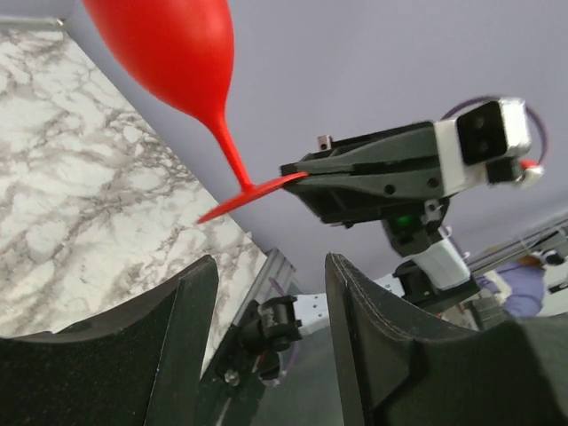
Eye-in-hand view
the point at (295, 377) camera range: 75 cm.
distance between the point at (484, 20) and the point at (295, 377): 79 cm.
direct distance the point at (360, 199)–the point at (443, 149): 7 cm.
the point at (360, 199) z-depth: 27 cm.
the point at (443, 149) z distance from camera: 26 cm.
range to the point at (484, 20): 61 cm.
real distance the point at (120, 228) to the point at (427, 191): 54 cm.
